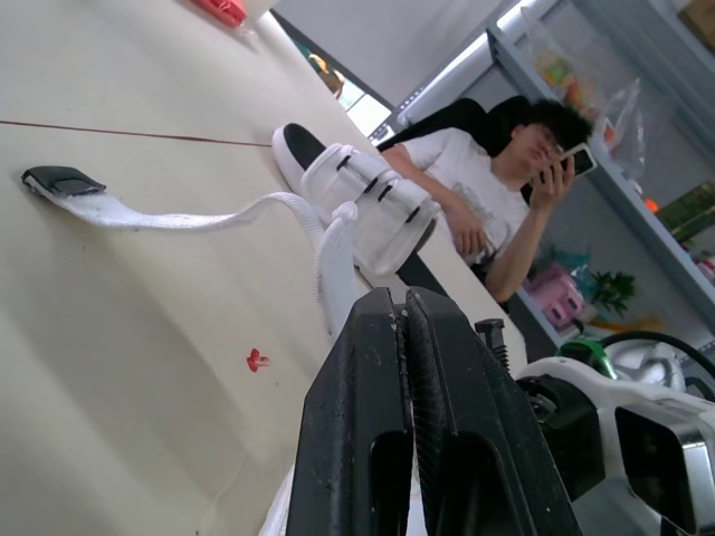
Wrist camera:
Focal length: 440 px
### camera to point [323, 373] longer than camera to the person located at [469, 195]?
Nope.

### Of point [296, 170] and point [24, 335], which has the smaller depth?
Point [24, 335].

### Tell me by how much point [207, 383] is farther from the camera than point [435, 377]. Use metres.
0.107 m.

